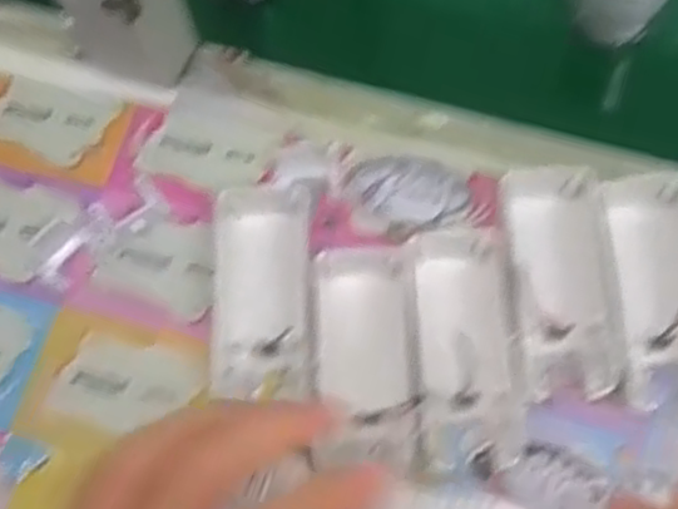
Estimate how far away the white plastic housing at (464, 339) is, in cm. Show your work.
Opposite edges: (459, 228), (476, 478)
True size ~ 11.7 cm
Apparent size = sqrt((476 - 459)**2 + (478 - 228)**2) = 251 px
Focal length ~ 830 px
Depth = focal length * true size / apparent size = 830 * 11.7 / 251 = 38.7 cm
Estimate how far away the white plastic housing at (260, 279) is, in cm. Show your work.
Opposite edges: (260, 185), (260, 401)
True size ~ 10.4 cm
Apparent size = 401 - 185 = 216 px
Depth = focal length * true size / apparent size = 830 * 10.4 / 216 = 40.0 cm
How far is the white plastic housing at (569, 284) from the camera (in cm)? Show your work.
Opposite edges: (549, 166), (584, 398)
True size ~ 11.3 cm
Apparent size = sqrt((584 - 549)**2 + (398 - 166)**2) = 235 px
Depth = focal length * true size / apparent size = 830 * 11.3 / 235 = 39.9 cm
